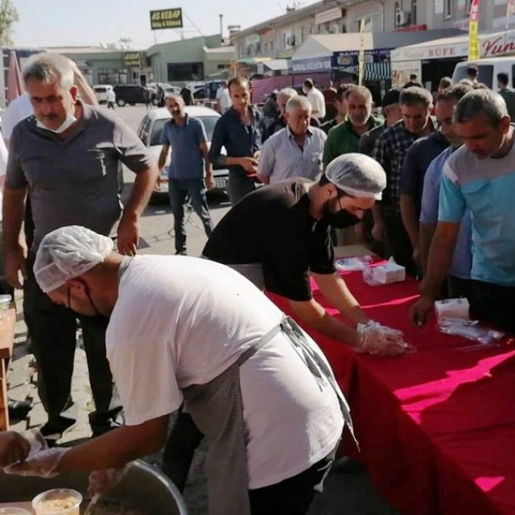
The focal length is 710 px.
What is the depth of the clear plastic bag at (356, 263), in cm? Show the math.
Endpoints: (335, 264), (372, 260)
Physical span: about 21.4 cm
Span in the image = sqrt((372 - 335)^2 + (264 - 260)^2) = 37 px
Depth = focal length * physical span / span in the image = 710 * 21.4 / 37 = 410.6 cm
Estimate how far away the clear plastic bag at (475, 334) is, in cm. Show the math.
Endpoints: (438, 322), (501, 340)
Physical span: about 26.3 cm
Span in the image = sqrt((501 - 438)^2 + (340 - 322)^2) = 66 px
Depth = focal length * physical span / span in the image = 710 * 26.3 / 66 = 282.9 cm
